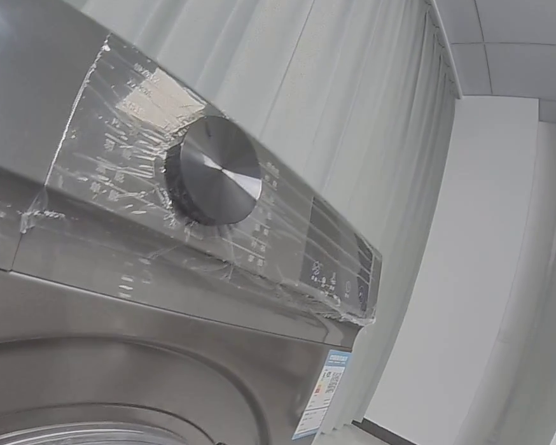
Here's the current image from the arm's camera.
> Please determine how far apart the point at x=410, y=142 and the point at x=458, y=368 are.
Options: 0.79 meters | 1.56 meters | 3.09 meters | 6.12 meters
1.56 meters
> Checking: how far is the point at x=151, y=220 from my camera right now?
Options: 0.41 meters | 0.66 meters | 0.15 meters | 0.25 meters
0.15 meters
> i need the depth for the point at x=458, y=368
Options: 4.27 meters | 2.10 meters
2.10 meters
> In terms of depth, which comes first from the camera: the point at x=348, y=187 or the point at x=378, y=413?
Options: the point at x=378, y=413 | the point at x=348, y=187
the point at x=348, y=187
